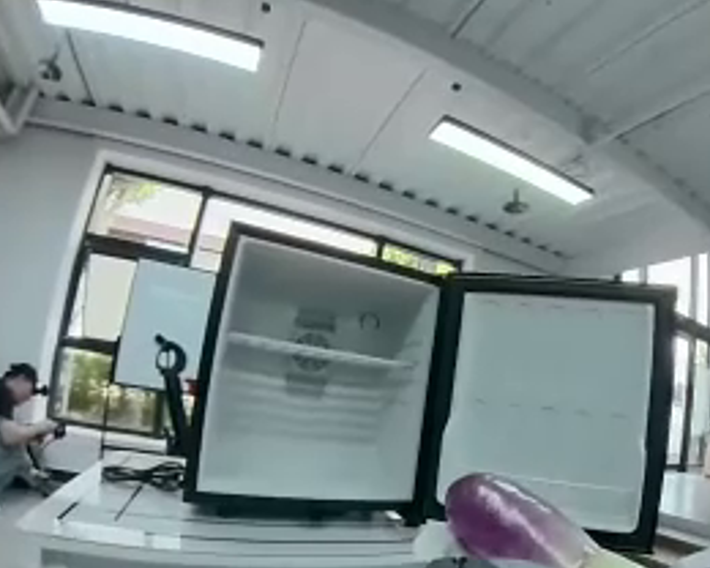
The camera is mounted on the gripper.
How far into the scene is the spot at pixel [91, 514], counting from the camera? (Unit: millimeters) 539
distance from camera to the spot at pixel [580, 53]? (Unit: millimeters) 1942
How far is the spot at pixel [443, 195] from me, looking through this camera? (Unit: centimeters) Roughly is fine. 384
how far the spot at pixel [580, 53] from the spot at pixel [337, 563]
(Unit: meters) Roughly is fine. 2.52
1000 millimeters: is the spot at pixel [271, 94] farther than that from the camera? Yes.
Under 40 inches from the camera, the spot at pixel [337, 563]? Yes.
